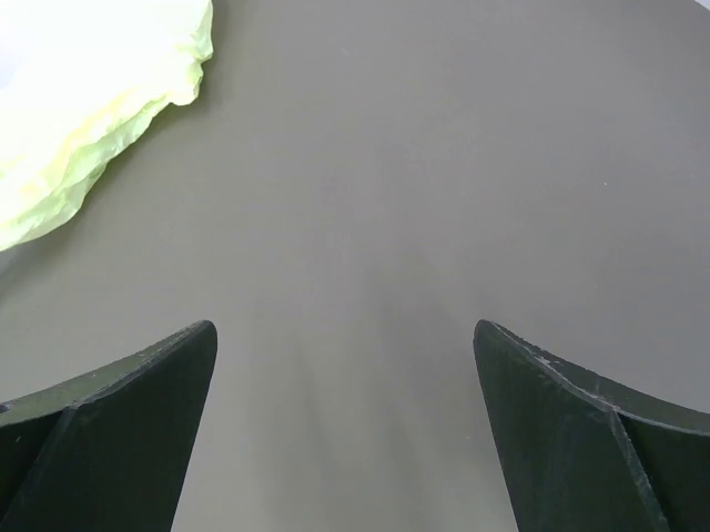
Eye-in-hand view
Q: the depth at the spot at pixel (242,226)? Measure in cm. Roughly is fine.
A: 33 cm
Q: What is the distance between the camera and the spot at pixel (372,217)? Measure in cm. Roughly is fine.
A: 29 cm
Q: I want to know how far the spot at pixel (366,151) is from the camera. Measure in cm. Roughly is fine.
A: 31 cm
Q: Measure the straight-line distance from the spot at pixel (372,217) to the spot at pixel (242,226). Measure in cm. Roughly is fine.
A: 11 cm
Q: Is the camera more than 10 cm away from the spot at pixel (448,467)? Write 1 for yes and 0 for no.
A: 1
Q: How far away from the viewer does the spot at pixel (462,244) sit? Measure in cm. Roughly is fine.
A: 26 cm
